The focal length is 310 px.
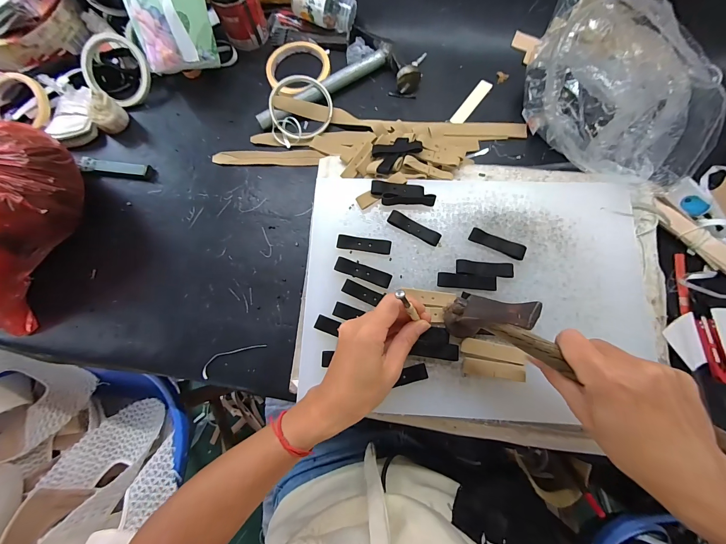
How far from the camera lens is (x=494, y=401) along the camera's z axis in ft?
1.01

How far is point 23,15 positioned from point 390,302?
0.64 m

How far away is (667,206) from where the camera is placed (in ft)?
1.21

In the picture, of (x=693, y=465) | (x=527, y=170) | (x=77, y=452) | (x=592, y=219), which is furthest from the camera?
(x=77, y=452)

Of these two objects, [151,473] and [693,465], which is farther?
[151,473]

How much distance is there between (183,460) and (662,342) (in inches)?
23.59

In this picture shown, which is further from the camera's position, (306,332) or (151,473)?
(151,473)

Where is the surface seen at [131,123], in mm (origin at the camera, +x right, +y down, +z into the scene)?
(-347, -223, 461)

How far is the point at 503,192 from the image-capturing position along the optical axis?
1.170 feet

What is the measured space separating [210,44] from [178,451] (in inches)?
21.86

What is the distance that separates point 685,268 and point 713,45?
0.34m

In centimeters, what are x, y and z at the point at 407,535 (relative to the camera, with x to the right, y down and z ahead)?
(3.8, 22.6, 26.3)

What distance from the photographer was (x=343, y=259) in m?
0.34

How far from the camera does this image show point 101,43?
44.2cm

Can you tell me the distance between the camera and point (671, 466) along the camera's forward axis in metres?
0.19

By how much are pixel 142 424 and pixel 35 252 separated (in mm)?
310

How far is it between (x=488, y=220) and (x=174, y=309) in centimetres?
39.6

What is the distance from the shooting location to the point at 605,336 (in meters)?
0.31

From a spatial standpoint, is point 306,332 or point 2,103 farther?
point 2,103

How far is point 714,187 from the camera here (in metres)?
0.39

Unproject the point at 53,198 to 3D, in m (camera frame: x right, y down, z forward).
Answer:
(-0.355, -0.085, 0.352)

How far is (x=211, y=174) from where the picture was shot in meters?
0.43

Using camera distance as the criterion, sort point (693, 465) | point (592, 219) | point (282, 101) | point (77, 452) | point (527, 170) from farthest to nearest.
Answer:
point (77, 452) → point (282, 101) → point (527, 170) → point (592, 219) → point (693, 465)
